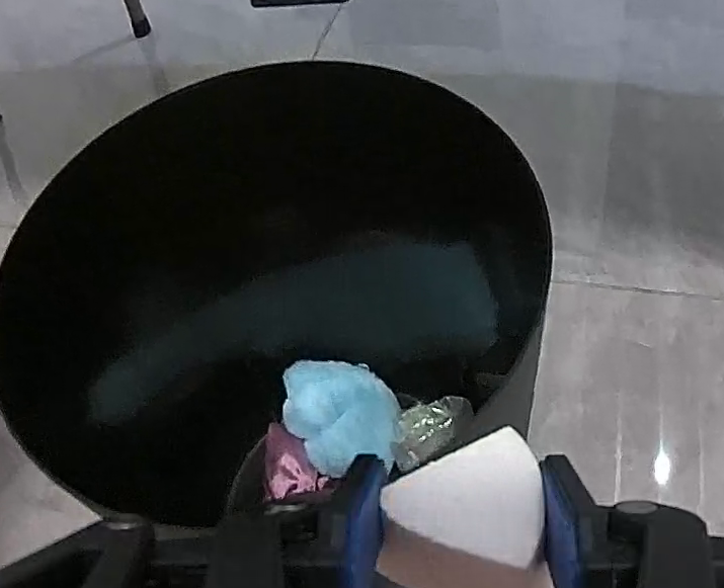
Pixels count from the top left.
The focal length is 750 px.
What's the distance to the pink scrap from the camera position? In inches, please.
17.7

How far is the spot at <268, 156> from me, looking through this camera? In inches, please.
14.2

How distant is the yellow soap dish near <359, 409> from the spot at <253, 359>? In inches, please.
no yellow soap dish in this image

